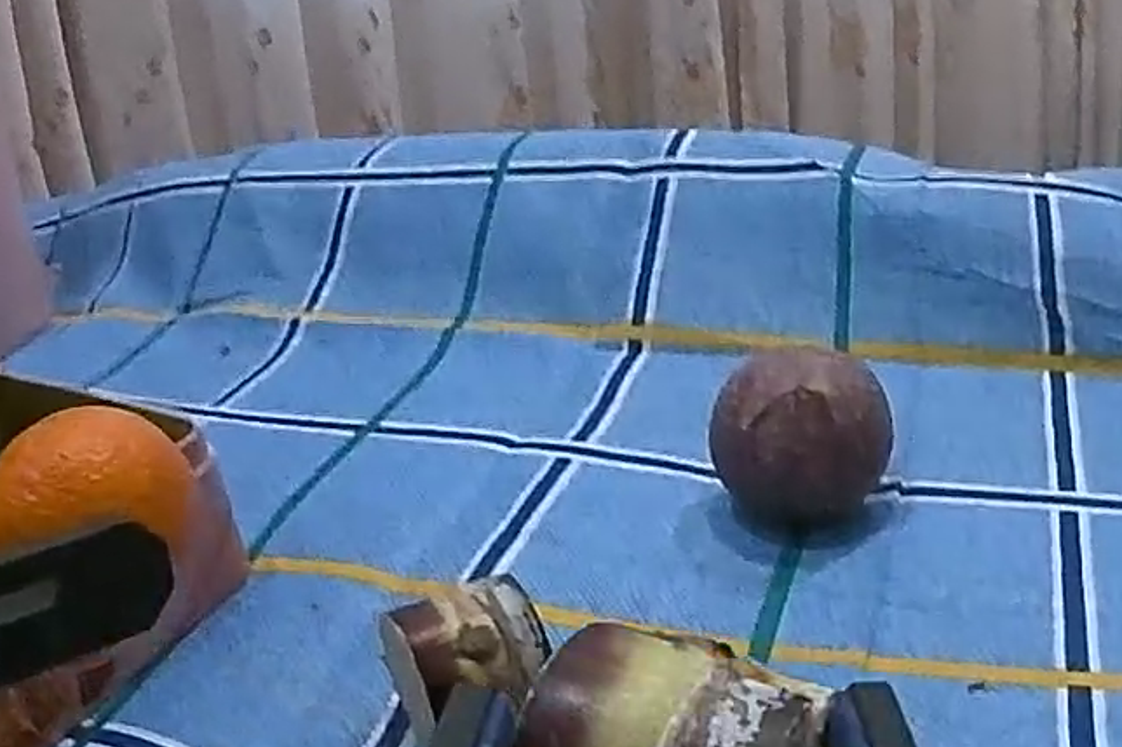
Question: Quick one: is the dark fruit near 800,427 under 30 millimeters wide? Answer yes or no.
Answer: no

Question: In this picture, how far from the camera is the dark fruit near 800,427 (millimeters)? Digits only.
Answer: 276

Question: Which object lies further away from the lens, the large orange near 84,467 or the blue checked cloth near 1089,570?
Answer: blue checked cloth

